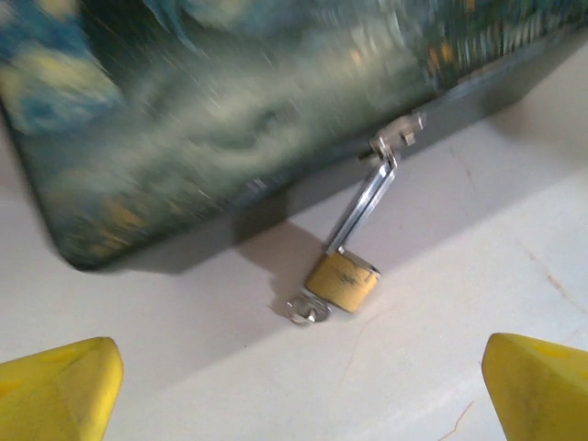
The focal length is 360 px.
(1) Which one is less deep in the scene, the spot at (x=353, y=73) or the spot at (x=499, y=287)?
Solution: spot at (x=353, y=73)
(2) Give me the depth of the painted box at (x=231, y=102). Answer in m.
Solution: 0.122
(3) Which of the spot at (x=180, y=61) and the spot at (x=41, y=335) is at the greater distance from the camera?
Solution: spot at (x=41, y=335)
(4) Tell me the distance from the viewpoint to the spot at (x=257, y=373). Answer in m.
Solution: 0.187
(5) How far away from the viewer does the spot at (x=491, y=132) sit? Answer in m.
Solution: 0.209
